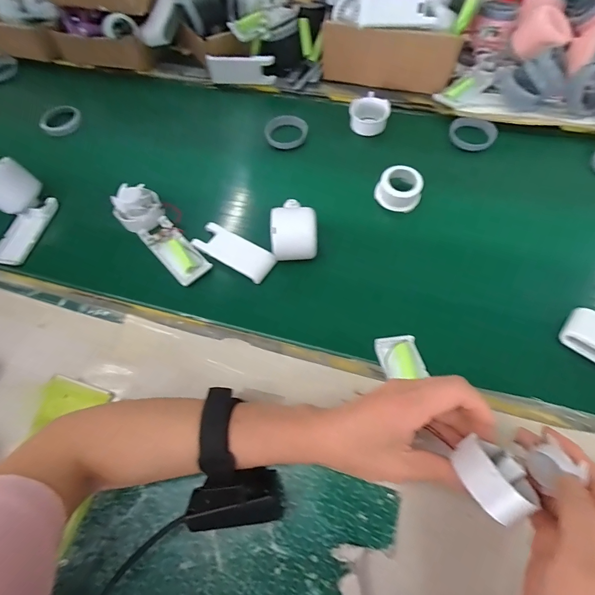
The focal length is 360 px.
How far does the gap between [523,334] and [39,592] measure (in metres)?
0.60

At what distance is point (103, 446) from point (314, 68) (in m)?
0.59

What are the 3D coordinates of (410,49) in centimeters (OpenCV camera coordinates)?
(15.4, -33.6, 48.4)

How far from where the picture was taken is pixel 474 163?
51.8cm

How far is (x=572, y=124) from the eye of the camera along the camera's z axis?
1.606 ft

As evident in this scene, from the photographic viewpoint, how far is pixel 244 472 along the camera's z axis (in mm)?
283

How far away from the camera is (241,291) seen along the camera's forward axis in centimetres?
45.0

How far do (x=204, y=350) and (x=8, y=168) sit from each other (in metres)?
0.37

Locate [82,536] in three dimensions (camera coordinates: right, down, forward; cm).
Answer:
(-17.8, 19.8, 29.5)

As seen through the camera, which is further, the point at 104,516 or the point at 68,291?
the point at 68,291

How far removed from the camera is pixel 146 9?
584mm

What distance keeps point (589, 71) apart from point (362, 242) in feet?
1.18

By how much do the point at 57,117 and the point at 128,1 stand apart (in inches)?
8.35

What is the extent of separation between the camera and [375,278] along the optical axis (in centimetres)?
54.5

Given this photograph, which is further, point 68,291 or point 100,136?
point 100,136

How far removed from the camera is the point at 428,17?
1.562 ft

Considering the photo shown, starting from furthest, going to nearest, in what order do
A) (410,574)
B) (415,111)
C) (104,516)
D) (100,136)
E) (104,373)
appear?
(100,136) → (415,111) → (104,373) → (104,516) → (410,574)

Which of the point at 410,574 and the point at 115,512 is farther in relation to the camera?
the point at 115,512

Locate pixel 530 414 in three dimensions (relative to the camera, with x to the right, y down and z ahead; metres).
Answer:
(0.210, 0.105, 0.321)

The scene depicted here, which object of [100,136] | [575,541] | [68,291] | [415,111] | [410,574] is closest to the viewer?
[575,541]

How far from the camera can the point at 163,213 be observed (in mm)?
465

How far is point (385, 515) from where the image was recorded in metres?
0.29

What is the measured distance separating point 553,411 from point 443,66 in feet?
1.49
